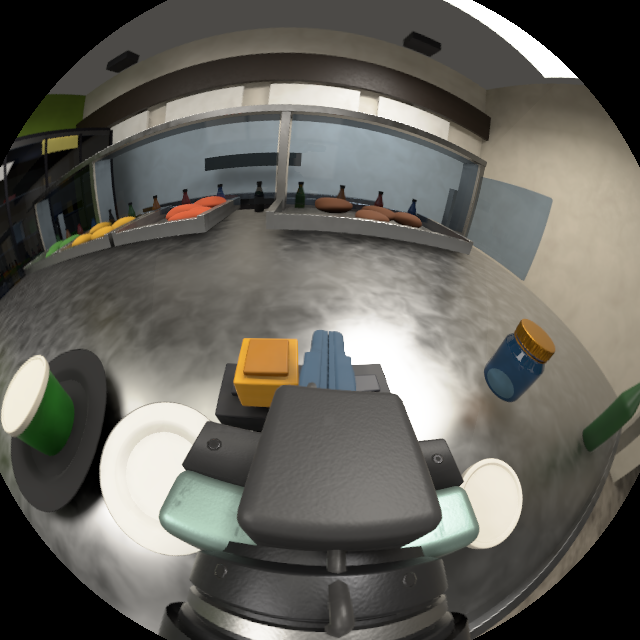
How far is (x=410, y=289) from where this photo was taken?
47.6 cm

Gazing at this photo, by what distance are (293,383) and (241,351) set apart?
0.056 meters

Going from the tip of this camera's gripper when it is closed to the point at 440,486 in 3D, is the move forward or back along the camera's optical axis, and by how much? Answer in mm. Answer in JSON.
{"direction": "back", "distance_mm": 128}

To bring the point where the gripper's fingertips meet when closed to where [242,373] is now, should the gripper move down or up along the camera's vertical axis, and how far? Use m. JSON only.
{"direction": "down", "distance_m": 0.027}

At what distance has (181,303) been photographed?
35.5cm

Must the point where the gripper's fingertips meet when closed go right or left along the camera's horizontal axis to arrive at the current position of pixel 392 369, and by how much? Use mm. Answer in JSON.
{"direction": "right", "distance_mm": 96}

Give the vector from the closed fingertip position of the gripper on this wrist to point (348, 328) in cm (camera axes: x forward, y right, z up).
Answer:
(17.5, 4.0, 0.2)

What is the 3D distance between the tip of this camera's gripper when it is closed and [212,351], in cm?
19.4

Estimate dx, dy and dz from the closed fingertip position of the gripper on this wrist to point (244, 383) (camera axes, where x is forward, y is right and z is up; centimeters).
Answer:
(-1.5, -6.4, -3.3)

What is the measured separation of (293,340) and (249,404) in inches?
2.81

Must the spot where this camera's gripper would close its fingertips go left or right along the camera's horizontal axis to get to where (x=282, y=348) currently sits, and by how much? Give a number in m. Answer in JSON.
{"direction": "left", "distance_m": 0.037}

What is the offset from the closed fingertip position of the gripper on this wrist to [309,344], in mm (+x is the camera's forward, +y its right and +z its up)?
(139, -21, -19)

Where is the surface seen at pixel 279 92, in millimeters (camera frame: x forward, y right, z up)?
(1739, -573, 3220)

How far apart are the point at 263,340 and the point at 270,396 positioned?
0.049m

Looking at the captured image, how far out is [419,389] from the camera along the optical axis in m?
0.256

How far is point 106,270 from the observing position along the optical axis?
46.2 centimetres

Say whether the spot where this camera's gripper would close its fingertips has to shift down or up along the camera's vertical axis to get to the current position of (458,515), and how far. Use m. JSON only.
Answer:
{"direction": "down", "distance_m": 0.033}

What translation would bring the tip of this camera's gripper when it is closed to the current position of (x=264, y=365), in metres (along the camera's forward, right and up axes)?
(-0.007, -0.049, -0.020)

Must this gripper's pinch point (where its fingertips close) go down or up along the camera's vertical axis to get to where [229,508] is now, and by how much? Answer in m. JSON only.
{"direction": "down", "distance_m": 0.027}

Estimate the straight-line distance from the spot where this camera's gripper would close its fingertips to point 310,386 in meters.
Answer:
0.116
